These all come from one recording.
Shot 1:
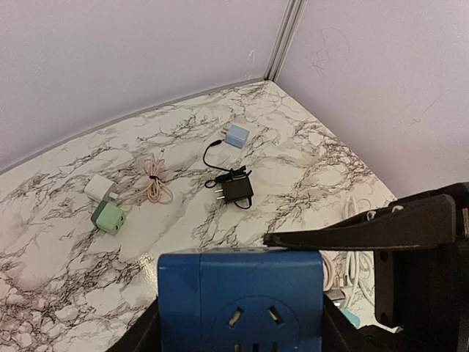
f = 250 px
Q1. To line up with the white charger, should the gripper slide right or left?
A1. left

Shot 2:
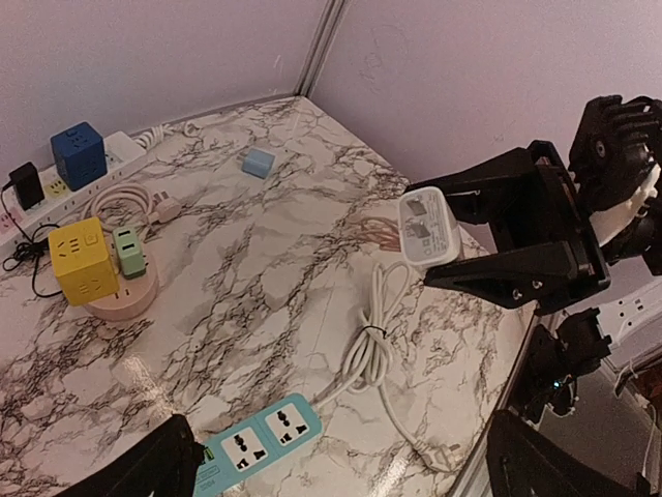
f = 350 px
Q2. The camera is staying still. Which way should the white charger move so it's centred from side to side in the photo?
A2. left

